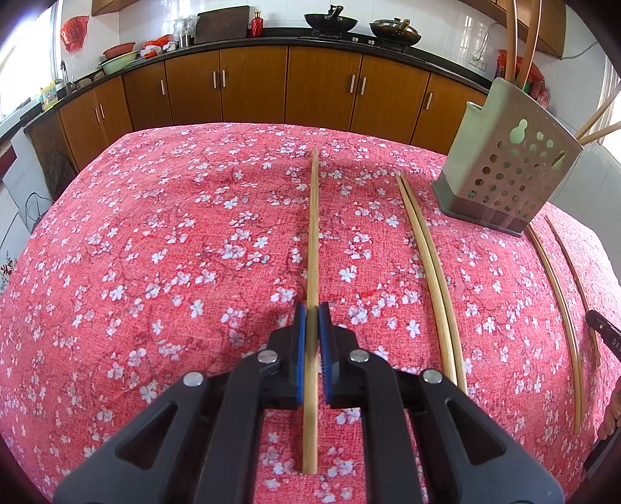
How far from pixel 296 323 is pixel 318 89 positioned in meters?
1.30

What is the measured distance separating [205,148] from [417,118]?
1.30 meters

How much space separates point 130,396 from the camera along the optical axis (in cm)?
8.2

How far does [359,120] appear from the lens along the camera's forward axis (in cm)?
116.8

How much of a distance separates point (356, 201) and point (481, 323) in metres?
0.14

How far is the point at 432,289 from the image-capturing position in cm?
14.1

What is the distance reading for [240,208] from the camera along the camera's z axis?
0.17 m

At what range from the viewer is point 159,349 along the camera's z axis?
10.3cm

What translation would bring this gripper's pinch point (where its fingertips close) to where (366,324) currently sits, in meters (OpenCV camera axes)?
(0.033, 0.005, -0.003)

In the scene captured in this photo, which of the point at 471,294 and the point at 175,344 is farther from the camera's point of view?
the point at 471,294

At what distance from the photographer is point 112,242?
0.465 feet

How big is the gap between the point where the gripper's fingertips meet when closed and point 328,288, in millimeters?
20

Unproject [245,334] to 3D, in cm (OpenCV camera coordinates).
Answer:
(-3.3, 4.2, 11.6)

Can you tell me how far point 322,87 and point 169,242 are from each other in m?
1.25

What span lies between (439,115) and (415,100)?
0.17 m

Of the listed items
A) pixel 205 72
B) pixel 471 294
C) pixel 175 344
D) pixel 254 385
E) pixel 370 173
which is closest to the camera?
pixel 254 385

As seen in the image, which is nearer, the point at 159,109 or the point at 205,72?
the point at 205,72

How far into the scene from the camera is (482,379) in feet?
0.34

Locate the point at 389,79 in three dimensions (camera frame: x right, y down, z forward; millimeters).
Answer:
(419, -907, 949)

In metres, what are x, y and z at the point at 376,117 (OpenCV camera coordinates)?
(0.374, -0.757, 1.138)

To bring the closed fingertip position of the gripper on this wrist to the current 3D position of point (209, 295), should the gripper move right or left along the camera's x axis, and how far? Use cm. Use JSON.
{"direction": "left", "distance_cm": 5.7}

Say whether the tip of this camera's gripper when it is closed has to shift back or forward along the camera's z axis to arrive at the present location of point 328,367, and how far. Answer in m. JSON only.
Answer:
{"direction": "back", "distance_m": 0.055}

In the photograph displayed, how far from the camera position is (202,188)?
7.37 inches

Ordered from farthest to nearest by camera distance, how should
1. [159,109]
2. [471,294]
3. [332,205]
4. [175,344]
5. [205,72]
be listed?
[159,109]
[205,72]
[332,205]
[471,294]
[175,344]

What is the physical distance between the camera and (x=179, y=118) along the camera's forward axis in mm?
1173

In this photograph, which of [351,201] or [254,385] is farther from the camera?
[351,201]

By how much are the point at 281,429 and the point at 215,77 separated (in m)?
1.48
